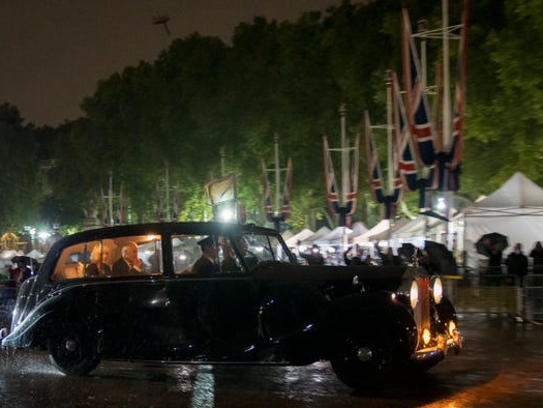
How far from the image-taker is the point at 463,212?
27582 millimetres

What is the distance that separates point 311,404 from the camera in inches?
347

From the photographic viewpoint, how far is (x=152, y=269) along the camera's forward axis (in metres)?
10.5

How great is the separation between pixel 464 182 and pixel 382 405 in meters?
30.9

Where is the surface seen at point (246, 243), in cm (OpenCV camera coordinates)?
(-31, 49, 1049)

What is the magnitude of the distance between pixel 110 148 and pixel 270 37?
2138 centimetres

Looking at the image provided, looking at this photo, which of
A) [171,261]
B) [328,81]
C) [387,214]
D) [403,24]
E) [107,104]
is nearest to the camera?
[171,261]

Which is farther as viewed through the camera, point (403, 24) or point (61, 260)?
point (403, 24)

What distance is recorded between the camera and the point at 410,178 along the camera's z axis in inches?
1040

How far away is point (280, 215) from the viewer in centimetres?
4356

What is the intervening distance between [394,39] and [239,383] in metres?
32.1

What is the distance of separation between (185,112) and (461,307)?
46.5 m

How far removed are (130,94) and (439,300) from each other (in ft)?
209

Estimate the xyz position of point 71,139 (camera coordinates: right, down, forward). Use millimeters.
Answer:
(-18105, -5864, 77169)

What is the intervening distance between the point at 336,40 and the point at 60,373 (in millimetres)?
36725

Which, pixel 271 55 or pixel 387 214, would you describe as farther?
pixel 271 55

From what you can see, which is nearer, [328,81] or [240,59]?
[328,81]

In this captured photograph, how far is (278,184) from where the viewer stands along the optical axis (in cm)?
4703

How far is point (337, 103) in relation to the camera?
48.6 meters

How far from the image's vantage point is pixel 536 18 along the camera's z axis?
30.1 m

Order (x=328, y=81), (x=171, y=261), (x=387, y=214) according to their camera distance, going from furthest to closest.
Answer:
(x=328, y=81) > (x=387, y=214) > (x=171, y=261)

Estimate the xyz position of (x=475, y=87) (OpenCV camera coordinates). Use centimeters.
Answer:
(849, -485, 3547)

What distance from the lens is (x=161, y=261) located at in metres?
10.4
